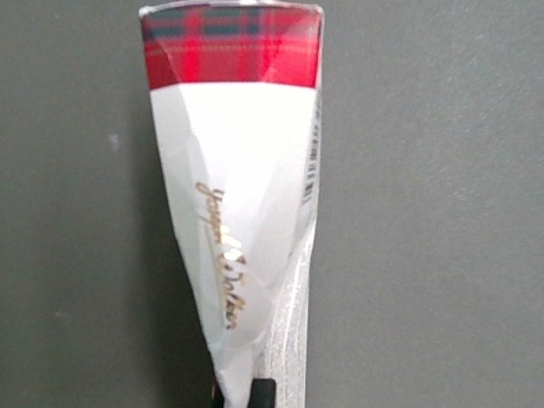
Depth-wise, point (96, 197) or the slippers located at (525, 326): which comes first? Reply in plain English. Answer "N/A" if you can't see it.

N/A

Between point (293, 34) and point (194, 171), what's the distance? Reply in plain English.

Looks like 39 mm.

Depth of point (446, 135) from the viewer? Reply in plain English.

Roughly 231 mm from the viewpoint.

